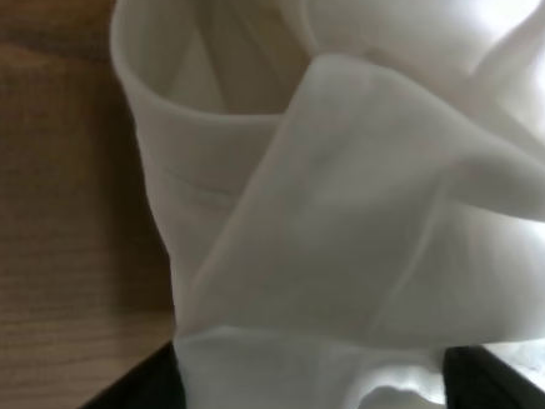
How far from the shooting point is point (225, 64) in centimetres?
9.8

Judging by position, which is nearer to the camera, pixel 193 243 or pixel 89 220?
pixel 193 243

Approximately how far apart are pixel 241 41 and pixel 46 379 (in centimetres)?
10.3

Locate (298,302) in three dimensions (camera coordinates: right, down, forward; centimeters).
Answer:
(0.5, 1.9, 7.7)

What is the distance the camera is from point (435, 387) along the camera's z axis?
9.2cm

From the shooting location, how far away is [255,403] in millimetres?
87

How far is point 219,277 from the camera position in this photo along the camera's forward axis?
0.08 metres

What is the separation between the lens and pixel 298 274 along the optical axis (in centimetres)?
7.5

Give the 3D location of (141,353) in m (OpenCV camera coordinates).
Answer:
(-0.035, 0.041, 0.114)

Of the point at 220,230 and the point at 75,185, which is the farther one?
the point at 75,185

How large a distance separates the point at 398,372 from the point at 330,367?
0.02 metres

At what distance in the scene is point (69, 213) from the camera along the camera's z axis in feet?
0.35

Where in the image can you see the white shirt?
[384,210]

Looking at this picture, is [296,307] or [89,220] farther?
[89,220]

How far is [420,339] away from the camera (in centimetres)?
8.1

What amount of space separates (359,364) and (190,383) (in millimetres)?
36

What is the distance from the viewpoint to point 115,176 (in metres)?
0.11

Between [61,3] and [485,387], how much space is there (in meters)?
0.12
